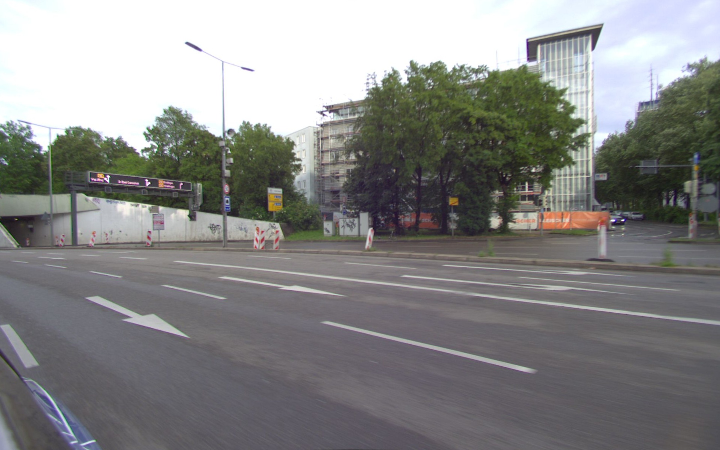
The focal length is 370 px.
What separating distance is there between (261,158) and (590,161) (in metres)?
38.2

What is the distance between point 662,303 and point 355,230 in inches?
1191

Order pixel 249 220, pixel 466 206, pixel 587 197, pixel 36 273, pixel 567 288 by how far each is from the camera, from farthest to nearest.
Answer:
pixel 587 197 > pixel 249 220 > pixel 466 206 > pixel 36 273 > pixel 567 288

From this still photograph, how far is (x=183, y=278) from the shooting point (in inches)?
398

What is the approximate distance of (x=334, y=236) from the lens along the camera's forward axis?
113 feet

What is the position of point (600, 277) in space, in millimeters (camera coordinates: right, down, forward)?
(5643, 1196, 8588)

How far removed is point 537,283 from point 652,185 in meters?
69.0

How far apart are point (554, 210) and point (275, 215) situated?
3352cm

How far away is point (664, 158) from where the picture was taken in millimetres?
48857

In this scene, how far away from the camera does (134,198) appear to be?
56.1 metres

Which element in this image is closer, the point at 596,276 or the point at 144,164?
the point at 596,276

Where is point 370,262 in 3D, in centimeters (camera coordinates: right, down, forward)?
(55, 126, 1254)

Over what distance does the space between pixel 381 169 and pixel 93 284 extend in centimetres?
2811

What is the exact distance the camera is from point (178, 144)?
52794mm

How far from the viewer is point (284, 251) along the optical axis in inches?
719

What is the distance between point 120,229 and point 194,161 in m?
14.9

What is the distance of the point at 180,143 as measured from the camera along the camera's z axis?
174 feet

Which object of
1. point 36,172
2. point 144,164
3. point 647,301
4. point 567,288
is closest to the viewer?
point 647,301

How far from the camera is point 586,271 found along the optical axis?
9.44m

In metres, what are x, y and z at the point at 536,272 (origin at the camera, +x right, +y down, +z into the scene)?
(4.66, 1.22, 9.56)

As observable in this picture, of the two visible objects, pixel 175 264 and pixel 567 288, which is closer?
pixel 567 288

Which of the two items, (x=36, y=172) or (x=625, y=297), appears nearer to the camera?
(x=625, y=297)

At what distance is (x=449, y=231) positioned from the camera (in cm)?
3522
